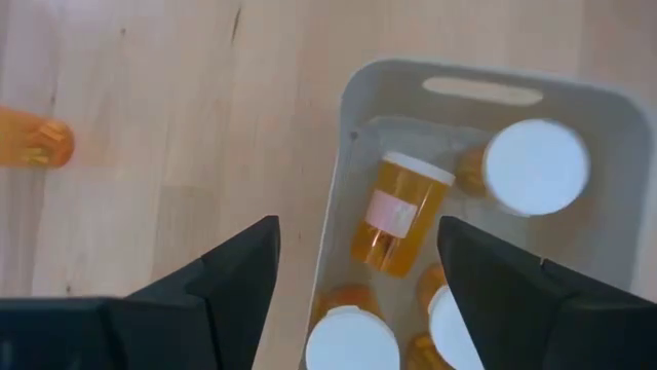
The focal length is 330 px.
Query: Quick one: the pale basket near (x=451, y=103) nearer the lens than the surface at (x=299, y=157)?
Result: yes
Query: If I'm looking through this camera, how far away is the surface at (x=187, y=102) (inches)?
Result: 9.6 in
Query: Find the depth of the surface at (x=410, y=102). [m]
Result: 0.203 m
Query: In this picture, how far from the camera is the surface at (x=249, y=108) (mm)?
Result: 238 mm
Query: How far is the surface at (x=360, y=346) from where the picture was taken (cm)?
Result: 15.5 cm
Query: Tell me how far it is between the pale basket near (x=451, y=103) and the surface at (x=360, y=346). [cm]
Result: 14.2 cm
